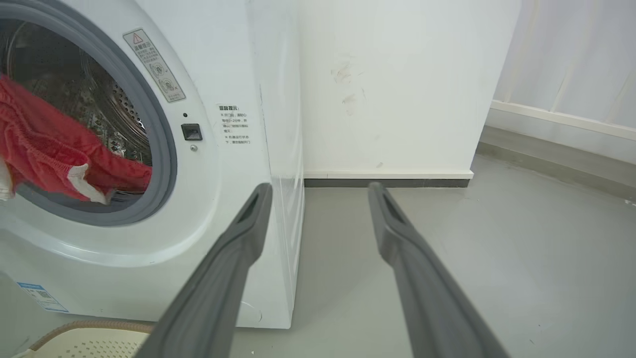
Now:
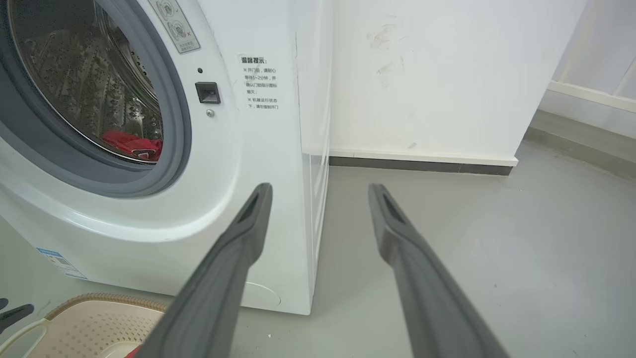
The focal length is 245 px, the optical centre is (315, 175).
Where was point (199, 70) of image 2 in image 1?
[185, 115]
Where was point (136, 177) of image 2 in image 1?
[125, 206]
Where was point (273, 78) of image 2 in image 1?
[244, 121]
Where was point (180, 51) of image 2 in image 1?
[168, 101]
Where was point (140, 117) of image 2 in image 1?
[122, 150]
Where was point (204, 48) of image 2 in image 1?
[189, 98]
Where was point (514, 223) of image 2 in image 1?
[473, 229]
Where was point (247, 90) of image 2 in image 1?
[224, 130]
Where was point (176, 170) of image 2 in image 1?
[162, 198]
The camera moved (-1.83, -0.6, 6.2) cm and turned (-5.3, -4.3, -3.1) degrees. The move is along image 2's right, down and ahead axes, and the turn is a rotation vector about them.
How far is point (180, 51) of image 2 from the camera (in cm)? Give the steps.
Match in image 1: (168, 101)
Lens distortion: small
Without the rotation = (168, 101) rotated by (5.3, 4.3, 3.1) degrees = (192, 72)
Disparity in y = 72 - 51 = 21 px
Pixels from centre = 72 - 175 = -103 px
Depth = (focal length * move down - pixels from centre * move ahead) / disparity = (245 * (-0.6) - (-103) * 6.2) / 21 = (-147 - (-638.6)) / 21 = 491.6 / 21 = 23.4 cm
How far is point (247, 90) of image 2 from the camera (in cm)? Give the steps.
Match in image 1: (224, 130)
Lens distortion: small
Without the rotation = (224, 130) rotated by (5.3, 4.3, 3.1) degrees = (246, 103)
Disparity in y = 103 - 90 = 13 px
Pixels from centre = 103 - 175 = -72 px
Depth = (focal length * move down - pixels from centre * move ahead) / disparity = (245 * (-0.6) - (-72) * 6.2) / 13 = (-147 - (-446.4)) / 13 = 299.4 / 13 = 23.0 cm
